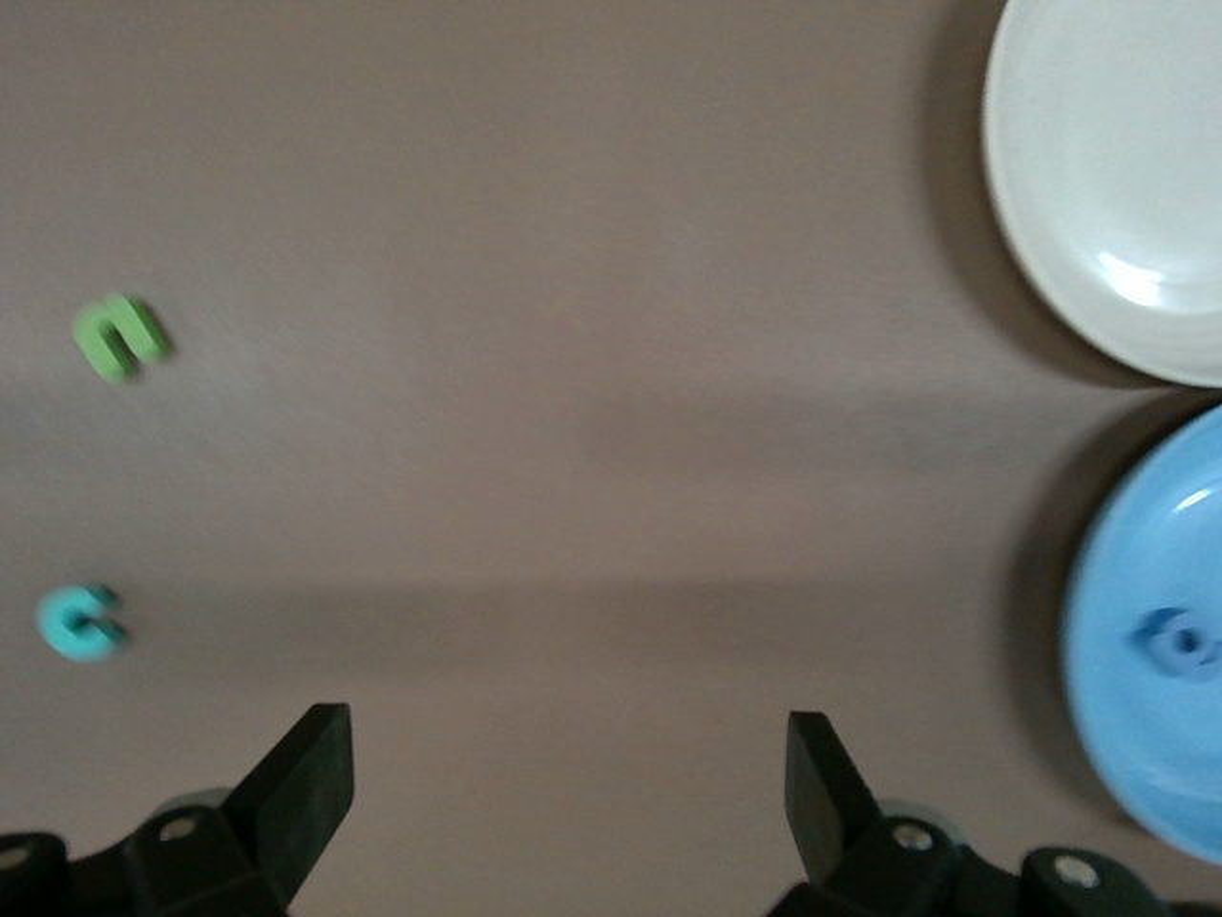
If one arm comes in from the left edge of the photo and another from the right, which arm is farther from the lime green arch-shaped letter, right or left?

Right

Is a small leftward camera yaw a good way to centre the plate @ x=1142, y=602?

No

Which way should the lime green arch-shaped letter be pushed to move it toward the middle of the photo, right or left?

Right

